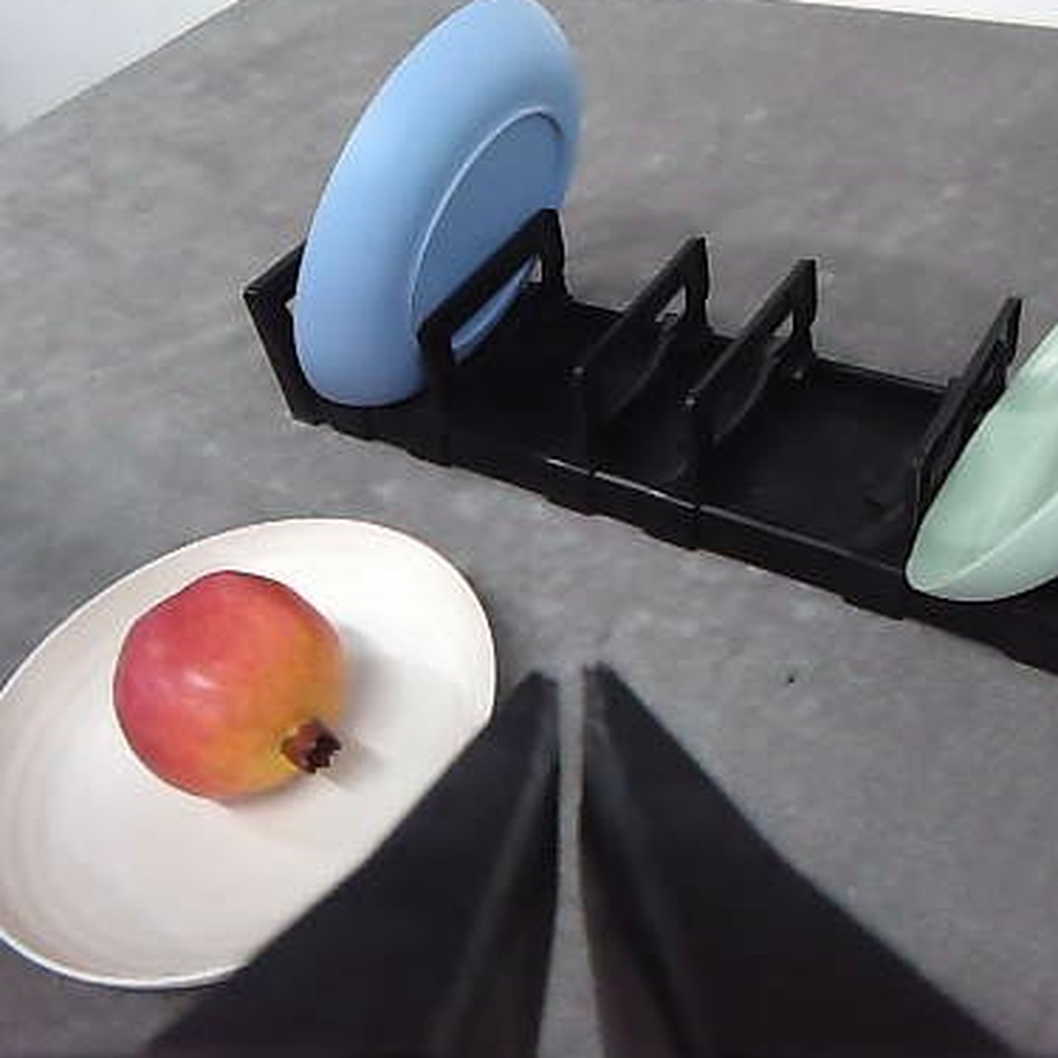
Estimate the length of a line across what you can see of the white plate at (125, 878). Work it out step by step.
True size ≈ 20.0 cm
Opposite edges: (9, 943), (412, 540)
Apparent size = sqrt((412 - 9)^2 + (943 - 540)^2) = 570 px
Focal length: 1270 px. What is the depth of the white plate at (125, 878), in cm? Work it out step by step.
Depth = focal length * true size / apparent size = 1270 * 20.0 / 570 = 44.6 cm
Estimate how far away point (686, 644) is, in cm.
49.2
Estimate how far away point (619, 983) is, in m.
0.093
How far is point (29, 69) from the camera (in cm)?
160.3
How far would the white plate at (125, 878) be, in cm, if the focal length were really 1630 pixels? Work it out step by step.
Depth = focal length * true size / apparent size = 1630 * 20.0 / 570 = 57.2 cm
